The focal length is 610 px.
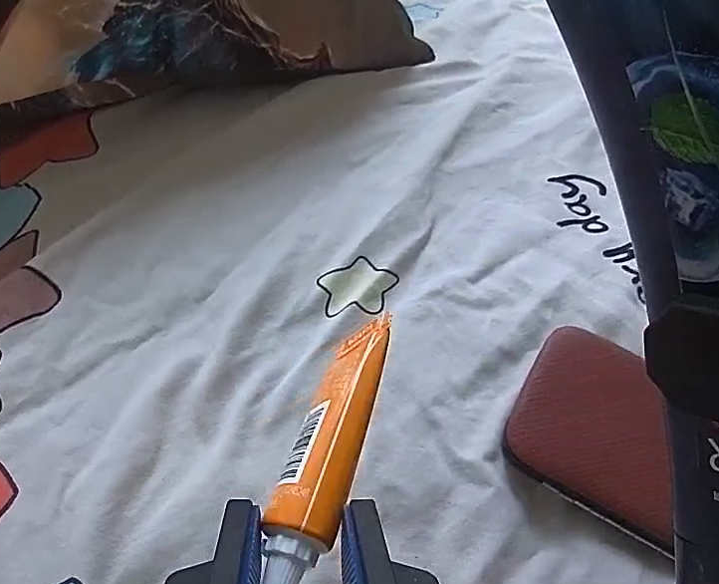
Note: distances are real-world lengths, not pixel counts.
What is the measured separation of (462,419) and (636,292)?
0.103m

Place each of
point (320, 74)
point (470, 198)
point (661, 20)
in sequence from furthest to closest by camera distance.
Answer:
point (320, 74) → point (470, 198) → point (661, 20)

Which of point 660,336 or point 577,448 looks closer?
point 660,336

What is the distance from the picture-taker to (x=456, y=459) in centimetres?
20.3

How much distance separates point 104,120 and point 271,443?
0.760ft

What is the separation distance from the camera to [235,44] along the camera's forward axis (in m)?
0.307

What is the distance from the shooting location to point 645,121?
0.082 metres

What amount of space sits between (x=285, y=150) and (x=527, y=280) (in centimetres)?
13.8

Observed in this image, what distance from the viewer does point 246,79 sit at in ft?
1.099

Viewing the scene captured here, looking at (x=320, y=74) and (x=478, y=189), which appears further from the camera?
(x=320, y=74)

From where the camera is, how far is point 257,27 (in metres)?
0.306

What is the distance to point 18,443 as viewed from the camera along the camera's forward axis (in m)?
0.202

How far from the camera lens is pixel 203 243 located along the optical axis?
267 millimetres

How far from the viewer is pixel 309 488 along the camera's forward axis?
0.116m

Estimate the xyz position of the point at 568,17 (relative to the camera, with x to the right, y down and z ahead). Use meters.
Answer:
(0.033, -0.043, 0.084)

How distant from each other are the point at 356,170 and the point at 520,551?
0.191 meters

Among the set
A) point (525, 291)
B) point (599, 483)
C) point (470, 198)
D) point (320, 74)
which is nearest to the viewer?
point (599, 483)

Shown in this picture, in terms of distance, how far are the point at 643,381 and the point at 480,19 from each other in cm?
31.6

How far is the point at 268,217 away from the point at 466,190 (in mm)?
95

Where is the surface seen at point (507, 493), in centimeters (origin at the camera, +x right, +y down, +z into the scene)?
(5.1, 6.7, 19.6)

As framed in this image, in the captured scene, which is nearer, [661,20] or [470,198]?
[661,20]

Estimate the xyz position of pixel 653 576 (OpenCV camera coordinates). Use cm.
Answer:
(10.4, 9.3, 17.7)

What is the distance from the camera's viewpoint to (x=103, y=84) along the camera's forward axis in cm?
30.3
